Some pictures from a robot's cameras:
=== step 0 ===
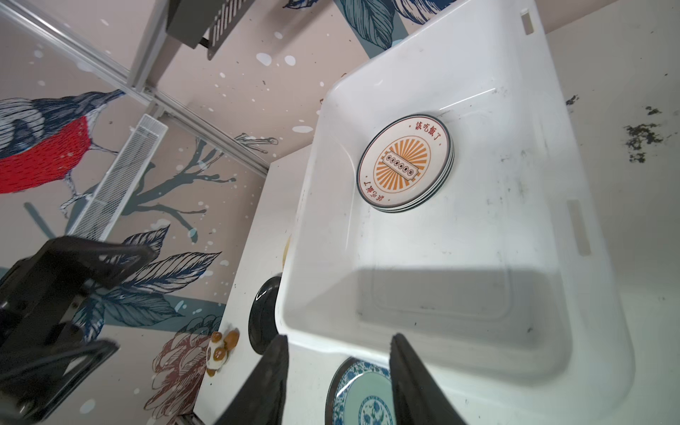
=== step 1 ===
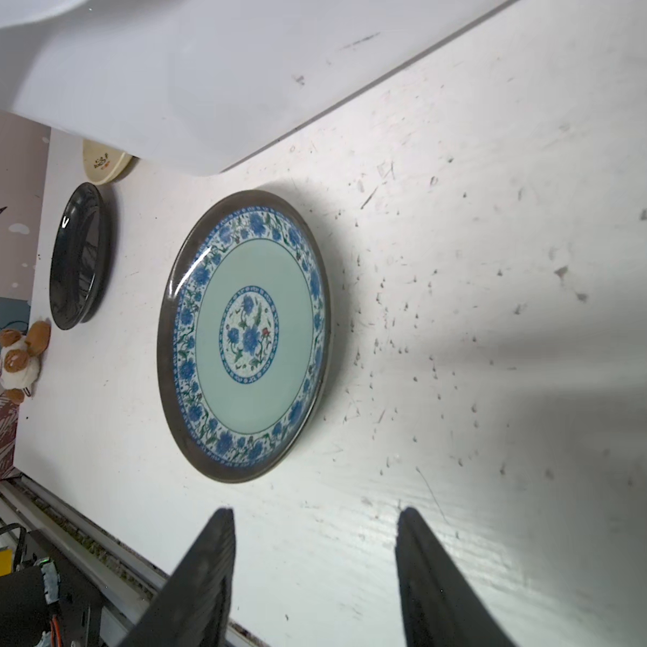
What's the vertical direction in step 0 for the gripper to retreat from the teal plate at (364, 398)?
Up.
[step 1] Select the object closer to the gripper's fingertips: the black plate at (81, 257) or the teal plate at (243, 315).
The teal plate.
